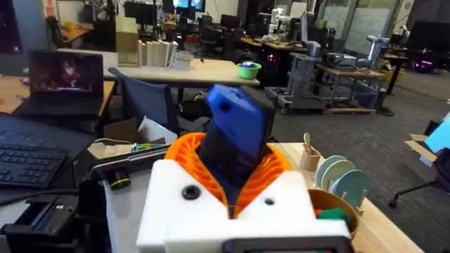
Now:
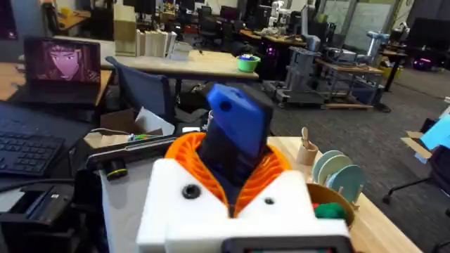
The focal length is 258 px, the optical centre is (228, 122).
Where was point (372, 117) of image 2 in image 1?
[375, 120]
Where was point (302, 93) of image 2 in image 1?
[304, 98]
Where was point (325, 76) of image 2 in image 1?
[327, 81]
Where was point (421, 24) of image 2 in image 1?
[421, 27]
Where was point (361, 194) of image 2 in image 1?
[364, 199]
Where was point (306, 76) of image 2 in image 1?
[308, 82]
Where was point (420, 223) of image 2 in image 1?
[427, 227]
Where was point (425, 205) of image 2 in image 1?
[433, 209]
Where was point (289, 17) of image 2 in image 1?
[289, 23]
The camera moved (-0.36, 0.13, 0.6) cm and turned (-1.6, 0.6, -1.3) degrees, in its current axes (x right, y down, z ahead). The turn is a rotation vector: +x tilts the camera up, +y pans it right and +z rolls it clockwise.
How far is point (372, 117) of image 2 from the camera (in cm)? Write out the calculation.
In image 1: (375, 120)
Lens distortion: small
With the camera's turn undone = (375, 120) rotated by (1.6, -0.6, 1.3) degrees = (372, 116)
Disparity in y = 116 − 117 = -1 px, too small to triangulate
Depth ≈ 425.4 cm
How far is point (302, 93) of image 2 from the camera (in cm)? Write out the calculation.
In image 1: (304, 98)
Lens distortion: small
With the camera's turn undone = (304, 98) rotated by (1.6, -0.6, 1.3) degrees = (302, 92)
Disparity in y = 92 − 93 = -1 px, too small to triangulate
Depth ≈ 422.0 cm
